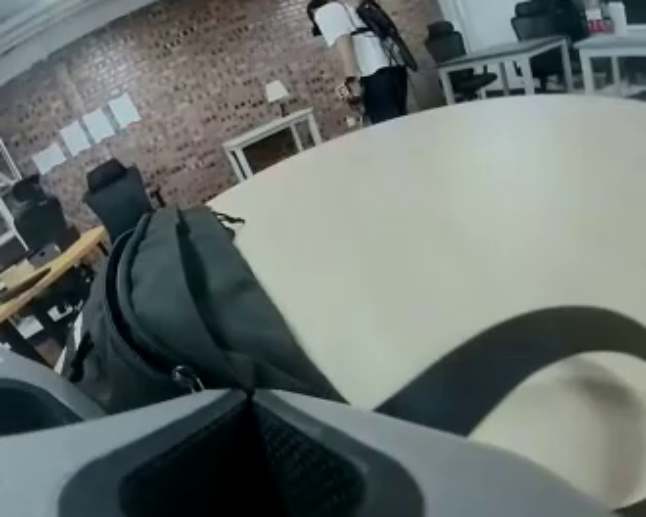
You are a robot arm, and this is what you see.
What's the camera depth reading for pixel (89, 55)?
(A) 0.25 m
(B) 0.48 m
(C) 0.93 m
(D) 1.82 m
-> (D) 1.82 m
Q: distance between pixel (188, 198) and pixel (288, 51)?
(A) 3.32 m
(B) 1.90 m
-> (B) 1.90 m
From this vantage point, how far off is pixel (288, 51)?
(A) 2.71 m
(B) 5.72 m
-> (A) 2.71 m
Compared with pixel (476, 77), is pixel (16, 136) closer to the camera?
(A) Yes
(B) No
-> (A) Yes
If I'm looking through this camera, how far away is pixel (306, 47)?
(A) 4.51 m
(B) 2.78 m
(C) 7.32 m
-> (B) 2.78 m
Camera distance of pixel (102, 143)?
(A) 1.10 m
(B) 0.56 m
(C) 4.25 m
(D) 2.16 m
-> (D) 2.16 m
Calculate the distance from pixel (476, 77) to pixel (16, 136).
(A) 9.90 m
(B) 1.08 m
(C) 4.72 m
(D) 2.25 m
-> (C) 4.72 m
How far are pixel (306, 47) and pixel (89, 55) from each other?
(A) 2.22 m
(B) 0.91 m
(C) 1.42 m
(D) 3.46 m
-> (A) 2.22 m
